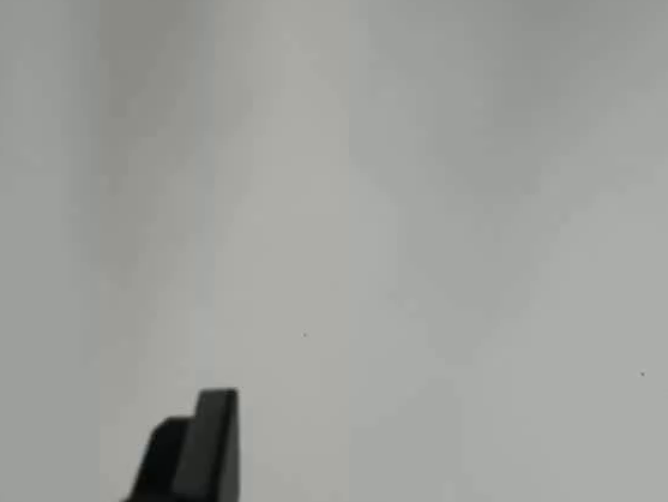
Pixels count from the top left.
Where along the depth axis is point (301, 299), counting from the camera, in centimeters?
55.8 cm

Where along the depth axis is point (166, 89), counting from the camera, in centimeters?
51.6 cm

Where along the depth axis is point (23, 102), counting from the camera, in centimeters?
52.4 cm

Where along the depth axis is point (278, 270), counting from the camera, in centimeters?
55.1 cm

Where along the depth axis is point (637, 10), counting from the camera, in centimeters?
48.4 cm

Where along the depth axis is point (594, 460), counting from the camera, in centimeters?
58.6 cm

